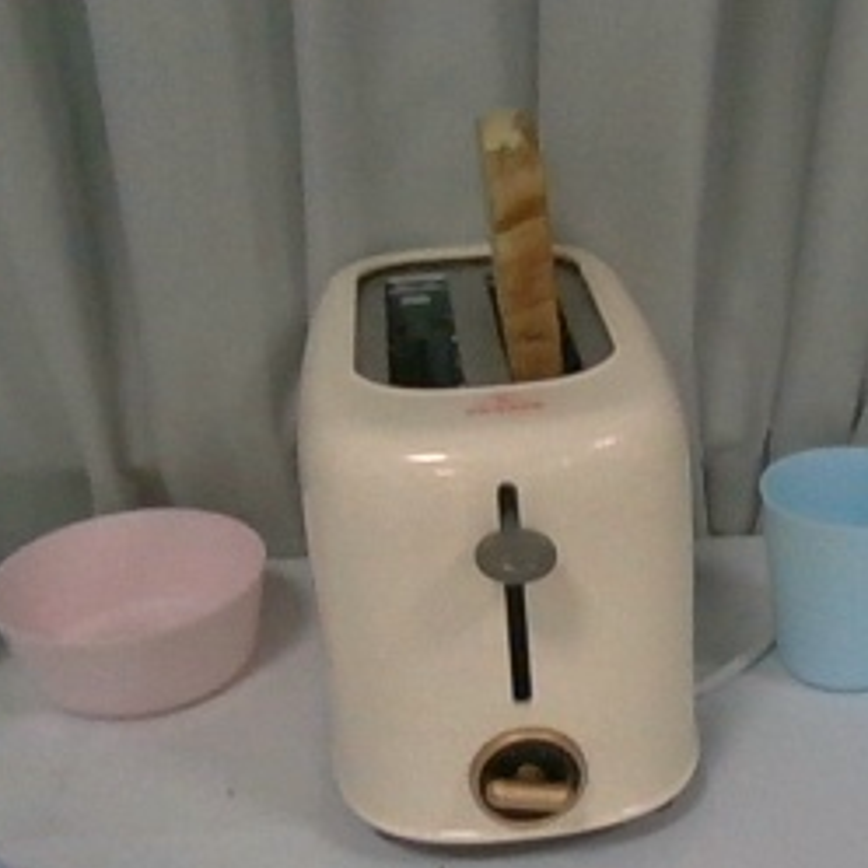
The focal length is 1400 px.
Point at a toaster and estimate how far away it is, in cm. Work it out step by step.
Pixel: (491, 523)
Edges: (311, 559), (691, 527)
Size in pixels = √((691 - 311)² + (559 - 527)²) = 381 px
Physical size ≈ 12.2 cm
Distance = focal length · physical size / size in pixels = 1400 · 12.2 / 381 = 44.8 cm
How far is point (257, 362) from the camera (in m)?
0.619
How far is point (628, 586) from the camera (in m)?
0.442
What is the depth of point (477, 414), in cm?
42.6
